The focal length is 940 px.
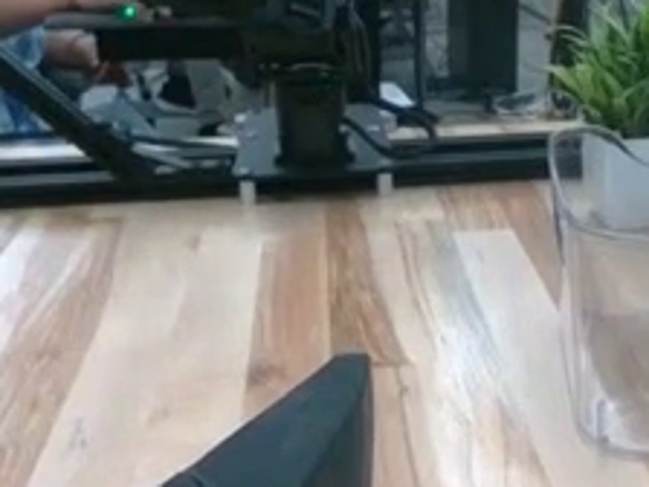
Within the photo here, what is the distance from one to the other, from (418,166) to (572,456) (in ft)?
1.267

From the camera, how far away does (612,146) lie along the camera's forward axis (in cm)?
61.5

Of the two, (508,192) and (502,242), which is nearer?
(502,242)

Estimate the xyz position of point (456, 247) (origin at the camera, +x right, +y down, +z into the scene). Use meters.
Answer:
(0.091, 0.003, 0.632)

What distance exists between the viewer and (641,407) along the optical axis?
0.430 m

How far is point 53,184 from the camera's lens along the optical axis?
760 millimetres

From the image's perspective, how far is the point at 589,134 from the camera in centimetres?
63.6

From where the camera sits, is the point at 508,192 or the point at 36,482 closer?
the point at 36,482

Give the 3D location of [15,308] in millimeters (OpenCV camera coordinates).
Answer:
(-181, 39, 587)

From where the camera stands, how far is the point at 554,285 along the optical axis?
0.568 meters

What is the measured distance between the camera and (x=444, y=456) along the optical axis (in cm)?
41.2

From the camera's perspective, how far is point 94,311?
1.888ft

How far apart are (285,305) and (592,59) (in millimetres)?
259

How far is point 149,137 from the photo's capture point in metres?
0.826

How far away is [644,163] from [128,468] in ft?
1.275

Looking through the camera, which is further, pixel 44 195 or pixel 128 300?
pixel 44 195

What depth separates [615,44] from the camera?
1.977 feet

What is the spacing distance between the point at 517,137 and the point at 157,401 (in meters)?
0.454

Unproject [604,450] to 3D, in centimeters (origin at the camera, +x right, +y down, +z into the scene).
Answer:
(12.4, 9.1, 40.4)

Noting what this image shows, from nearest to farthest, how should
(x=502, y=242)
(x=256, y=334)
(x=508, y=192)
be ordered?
(x=256, y=334) < (x=502, y=242) < (x=508, y=192)

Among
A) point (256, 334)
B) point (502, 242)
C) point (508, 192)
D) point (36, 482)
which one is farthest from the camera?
point (508, 192)

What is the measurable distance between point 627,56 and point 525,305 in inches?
7.27

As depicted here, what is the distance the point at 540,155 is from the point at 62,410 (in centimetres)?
45.4
